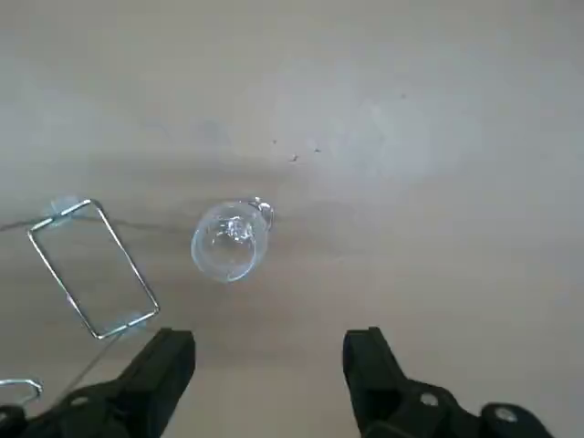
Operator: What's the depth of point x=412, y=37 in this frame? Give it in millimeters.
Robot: 477
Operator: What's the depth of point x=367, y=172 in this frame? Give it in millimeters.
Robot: 513
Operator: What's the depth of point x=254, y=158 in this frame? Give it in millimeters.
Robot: 509
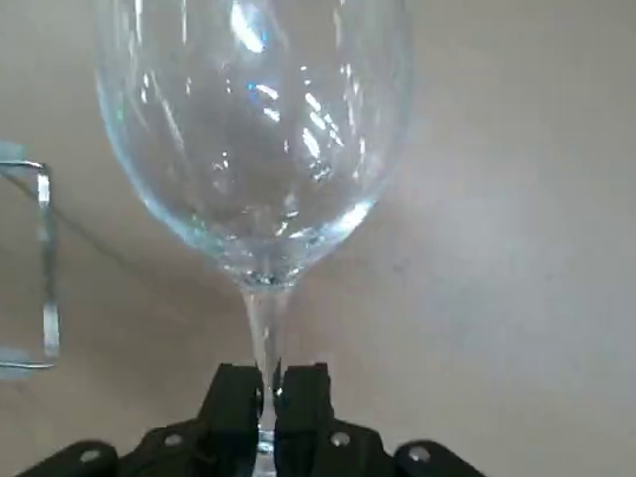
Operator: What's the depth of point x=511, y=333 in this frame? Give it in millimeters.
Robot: 386
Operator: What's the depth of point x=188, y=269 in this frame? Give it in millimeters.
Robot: 407
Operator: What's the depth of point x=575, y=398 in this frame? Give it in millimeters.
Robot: 386
